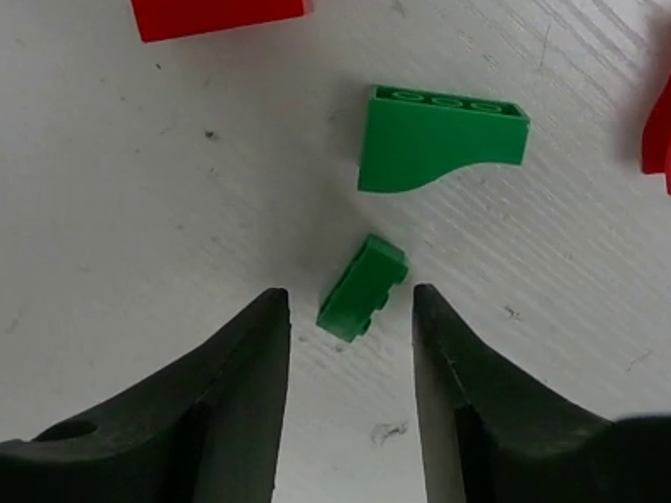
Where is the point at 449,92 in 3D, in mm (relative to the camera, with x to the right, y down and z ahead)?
(24, -34, 139)

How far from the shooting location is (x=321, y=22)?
136mm

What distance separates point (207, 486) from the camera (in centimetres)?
7.9

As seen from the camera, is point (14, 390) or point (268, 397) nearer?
point (268, 397)

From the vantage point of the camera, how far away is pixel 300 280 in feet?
0.53

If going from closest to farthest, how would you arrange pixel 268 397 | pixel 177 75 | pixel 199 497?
1. pixel 199 497
2. pixel 268 397
3. pixel 177 75

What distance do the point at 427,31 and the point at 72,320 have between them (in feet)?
0.36

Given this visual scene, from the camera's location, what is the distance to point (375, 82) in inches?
5.50

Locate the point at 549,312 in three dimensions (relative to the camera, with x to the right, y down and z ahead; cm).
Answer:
(5.1, 1.4, 15.8)

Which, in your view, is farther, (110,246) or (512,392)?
(110,246)

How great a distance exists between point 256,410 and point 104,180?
73 millimetres

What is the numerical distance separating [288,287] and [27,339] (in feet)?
0.22

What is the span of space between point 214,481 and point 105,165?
92mm

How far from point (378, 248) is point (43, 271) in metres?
0.08

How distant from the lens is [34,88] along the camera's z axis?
14.7 cm

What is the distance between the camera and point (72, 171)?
0.15 m

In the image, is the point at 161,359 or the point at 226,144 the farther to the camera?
the point at 161,359

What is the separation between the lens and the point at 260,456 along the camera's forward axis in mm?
112

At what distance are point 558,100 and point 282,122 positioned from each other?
0.195 feet

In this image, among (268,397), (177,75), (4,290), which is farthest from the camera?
(4,290)

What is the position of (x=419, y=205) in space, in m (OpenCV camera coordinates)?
(0.019, -0.010, 0.150)

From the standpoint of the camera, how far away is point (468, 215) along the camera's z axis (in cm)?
15.0

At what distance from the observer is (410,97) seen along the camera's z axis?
13.2cm
